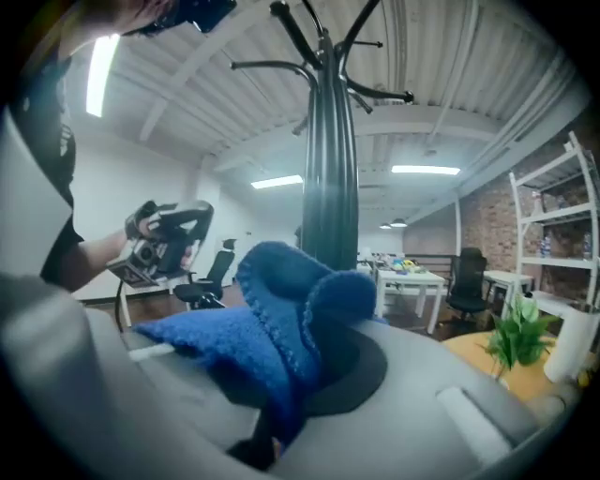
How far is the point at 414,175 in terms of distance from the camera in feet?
8.855

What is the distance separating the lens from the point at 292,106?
1583 millimetres

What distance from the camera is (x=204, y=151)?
2.533 meters

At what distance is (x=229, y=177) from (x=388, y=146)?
3.868m

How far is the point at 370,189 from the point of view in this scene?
3.711m

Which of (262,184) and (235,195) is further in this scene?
(235,195)

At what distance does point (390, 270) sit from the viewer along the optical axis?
6.600 feet

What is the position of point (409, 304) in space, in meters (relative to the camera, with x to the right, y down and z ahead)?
(2.157, 1.377, 2.324)

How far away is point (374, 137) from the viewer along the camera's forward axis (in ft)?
6.559

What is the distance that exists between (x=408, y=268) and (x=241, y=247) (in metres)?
4.182

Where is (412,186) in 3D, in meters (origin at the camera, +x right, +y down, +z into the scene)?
(2.986, -1.378, 3.166)

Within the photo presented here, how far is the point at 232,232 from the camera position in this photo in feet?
12.333

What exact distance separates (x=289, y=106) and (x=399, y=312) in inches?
148.34

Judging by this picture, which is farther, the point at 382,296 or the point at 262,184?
the point at 262,184

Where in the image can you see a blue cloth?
[274, 330]

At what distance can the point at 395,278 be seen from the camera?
1557 millimetres

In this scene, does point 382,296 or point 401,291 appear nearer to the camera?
point 382,296

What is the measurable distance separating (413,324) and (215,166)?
4.869 meters
